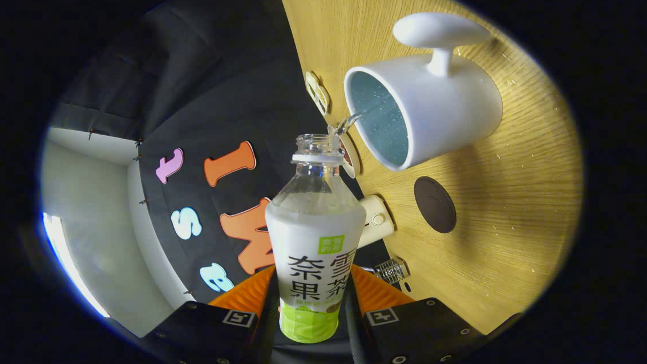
Need depth of the cup at [443, 105] from the camera. 0.084 m.
Tell me the distance from the viewpoint to the dark round coaster at [435, 204]. 0.270 m.
How far from the camera would you say the spot at [435, 214] is? 0.277 m.
